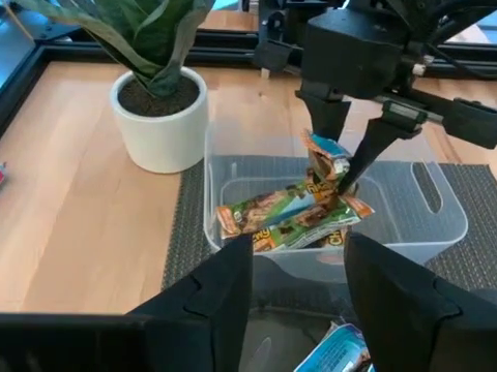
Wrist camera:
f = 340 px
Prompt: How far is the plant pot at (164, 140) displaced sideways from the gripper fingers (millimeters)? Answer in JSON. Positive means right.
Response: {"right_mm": -101}

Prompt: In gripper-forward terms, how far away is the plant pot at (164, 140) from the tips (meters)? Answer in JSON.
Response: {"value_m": 0.222}

